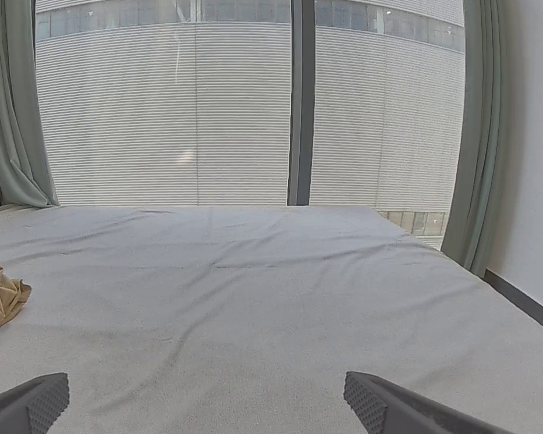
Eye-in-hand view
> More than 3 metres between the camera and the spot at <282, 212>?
no
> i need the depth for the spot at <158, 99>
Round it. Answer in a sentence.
The spot at <158, 99> is at a depth of 1.4 metres.
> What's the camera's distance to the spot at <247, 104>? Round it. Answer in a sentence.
Seen from the camera, the spot at <247, 104> lies at a depth of 1.5 metres.
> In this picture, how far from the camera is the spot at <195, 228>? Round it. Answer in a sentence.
The depth of the spot at <195, 228> is 1.1 metres.
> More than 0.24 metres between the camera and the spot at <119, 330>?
yes
